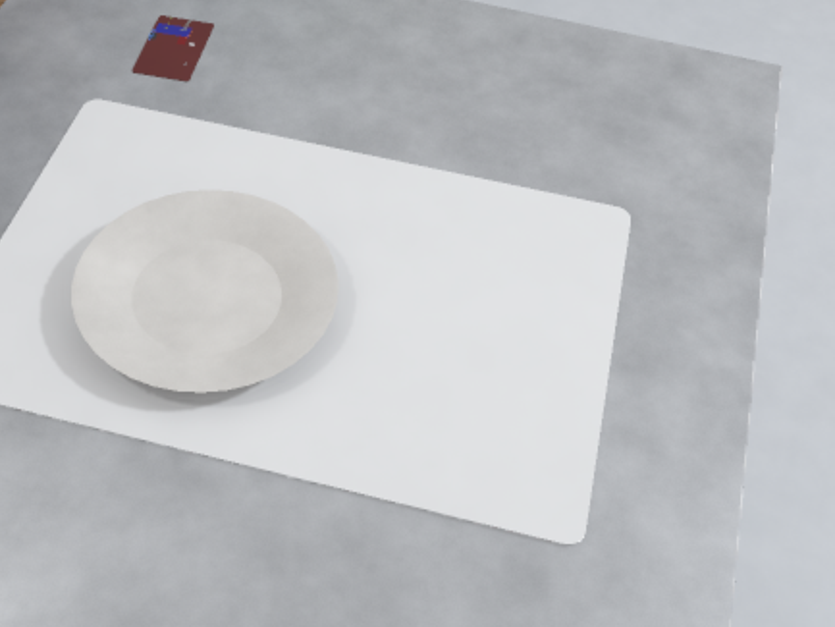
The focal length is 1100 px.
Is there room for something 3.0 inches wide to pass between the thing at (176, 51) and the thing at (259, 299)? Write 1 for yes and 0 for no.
1
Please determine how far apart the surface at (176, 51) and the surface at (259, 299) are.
about 12.3 inches
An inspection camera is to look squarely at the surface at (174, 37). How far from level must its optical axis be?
about 90 degrees
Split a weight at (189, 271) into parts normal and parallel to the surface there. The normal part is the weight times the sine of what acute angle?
about 90 degrees
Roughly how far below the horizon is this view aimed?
about 50 degrees
